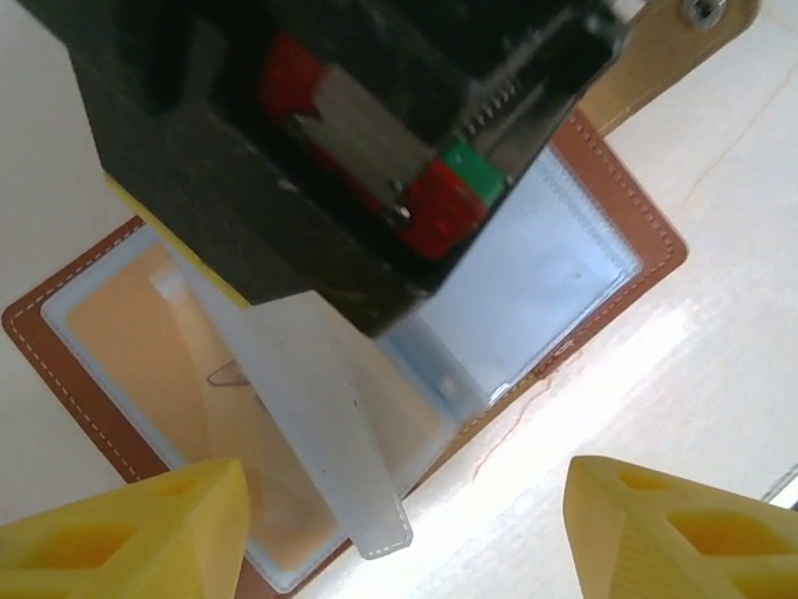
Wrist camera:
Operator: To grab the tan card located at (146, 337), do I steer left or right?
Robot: left
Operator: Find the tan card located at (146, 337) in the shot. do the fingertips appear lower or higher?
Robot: lower
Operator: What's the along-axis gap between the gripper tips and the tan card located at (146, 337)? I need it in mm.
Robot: 51 millimeters
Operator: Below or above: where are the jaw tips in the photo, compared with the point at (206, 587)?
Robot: above
